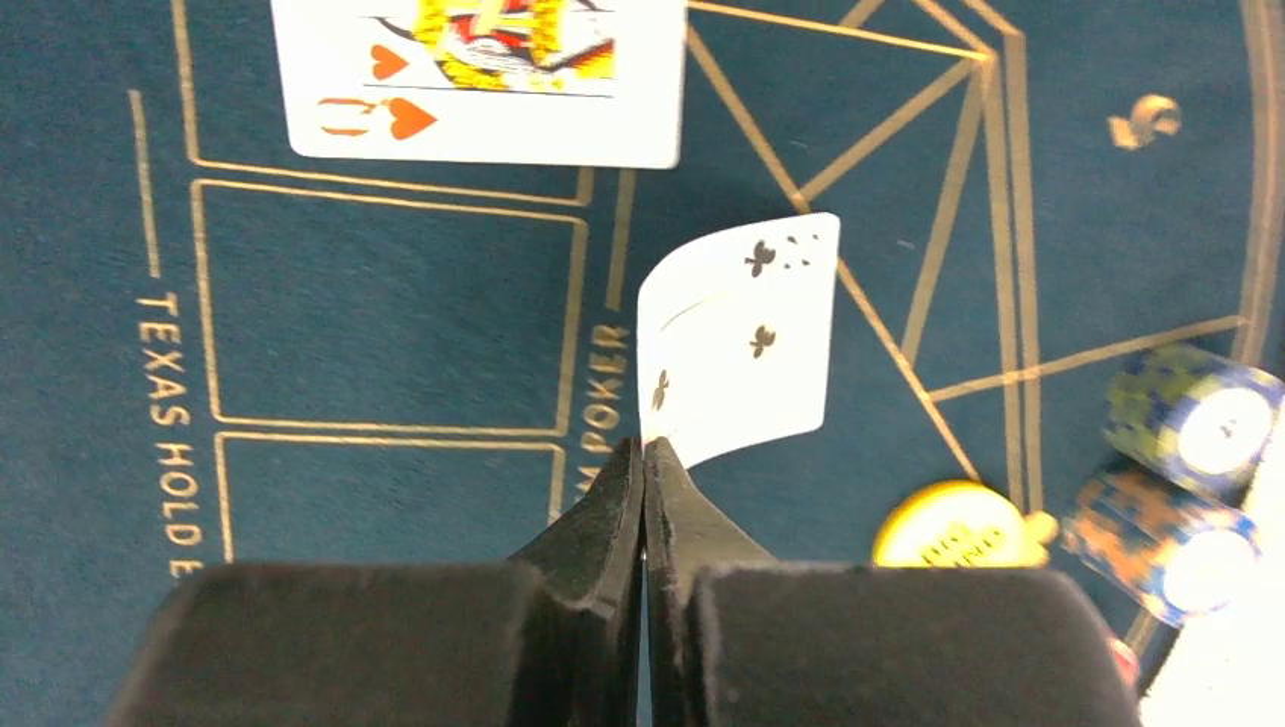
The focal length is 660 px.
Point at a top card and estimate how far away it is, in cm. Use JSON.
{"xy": [502, 82], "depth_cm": 15.0}
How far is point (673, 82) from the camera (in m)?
0.157
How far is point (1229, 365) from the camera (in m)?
0.189
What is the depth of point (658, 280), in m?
0.158
